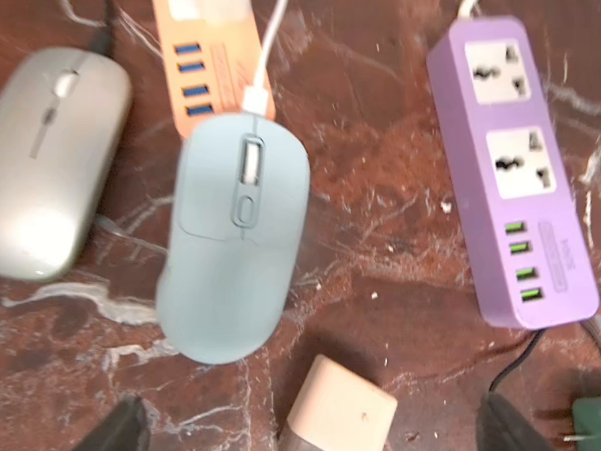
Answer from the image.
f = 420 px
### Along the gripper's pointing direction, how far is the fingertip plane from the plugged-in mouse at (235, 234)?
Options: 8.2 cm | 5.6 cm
8.2 cm

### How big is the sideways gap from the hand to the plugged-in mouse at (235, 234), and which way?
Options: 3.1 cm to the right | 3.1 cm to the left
3.1 cm to the left

